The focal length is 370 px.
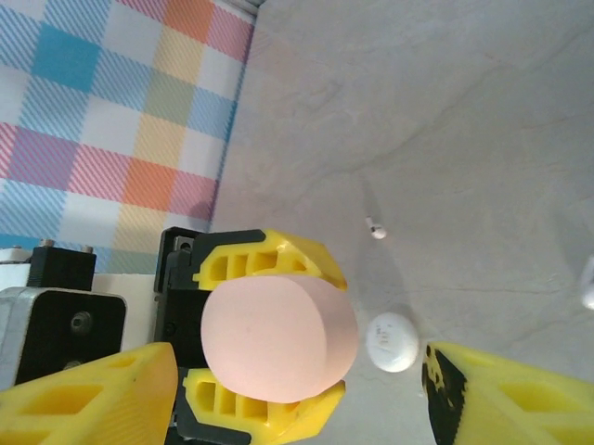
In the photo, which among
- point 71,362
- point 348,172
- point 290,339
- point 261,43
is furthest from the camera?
point 261,43

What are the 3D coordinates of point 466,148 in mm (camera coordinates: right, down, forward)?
(146, -63, 304)

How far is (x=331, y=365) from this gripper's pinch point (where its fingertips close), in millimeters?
19

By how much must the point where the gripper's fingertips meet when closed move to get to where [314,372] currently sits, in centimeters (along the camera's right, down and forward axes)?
(0.5, 0.8, 1.3)

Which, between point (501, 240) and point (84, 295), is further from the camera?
point (501, 240)

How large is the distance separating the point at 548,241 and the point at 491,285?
0.05 metres

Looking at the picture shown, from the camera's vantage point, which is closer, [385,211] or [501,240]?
[501,240]

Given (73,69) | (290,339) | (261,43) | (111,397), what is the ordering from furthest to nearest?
1. (261,43)
2. (73,69)
3. (290,339)
4. (111,397)

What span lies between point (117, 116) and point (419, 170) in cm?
56.4

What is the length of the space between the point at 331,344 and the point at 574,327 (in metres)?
0.20

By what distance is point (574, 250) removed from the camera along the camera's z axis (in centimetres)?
23.0

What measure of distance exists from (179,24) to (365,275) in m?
0.63

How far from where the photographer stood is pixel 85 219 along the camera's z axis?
648 mm

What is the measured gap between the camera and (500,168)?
277mm

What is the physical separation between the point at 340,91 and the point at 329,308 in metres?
0.40

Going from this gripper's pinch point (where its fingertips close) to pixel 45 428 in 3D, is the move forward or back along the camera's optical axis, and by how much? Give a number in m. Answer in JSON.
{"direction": "back", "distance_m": 0.036}

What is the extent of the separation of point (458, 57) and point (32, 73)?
63.6cm

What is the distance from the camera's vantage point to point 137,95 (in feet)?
2.22

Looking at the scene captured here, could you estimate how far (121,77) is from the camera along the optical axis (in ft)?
2.16

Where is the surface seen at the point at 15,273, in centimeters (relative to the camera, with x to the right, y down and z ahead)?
(-10.9, 2.0, 14.2)

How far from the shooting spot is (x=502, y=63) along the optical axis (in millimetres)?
292

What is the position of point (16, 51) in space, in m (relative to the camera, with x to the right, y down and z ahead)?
(-0.438, -0.274, 0.574)

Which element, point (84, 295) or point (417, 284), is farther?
point (417, 284)

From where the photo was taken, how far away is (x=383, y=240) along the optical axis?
35.9 centimetres

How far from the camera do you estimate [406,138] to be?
35.9 cm

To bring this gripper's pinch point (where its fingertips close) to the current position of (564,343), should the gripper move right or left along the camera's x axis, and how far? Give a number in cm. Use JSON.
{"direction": "right", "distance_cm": 16.8}

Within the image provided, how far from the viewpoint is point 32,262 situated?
0.14 metres
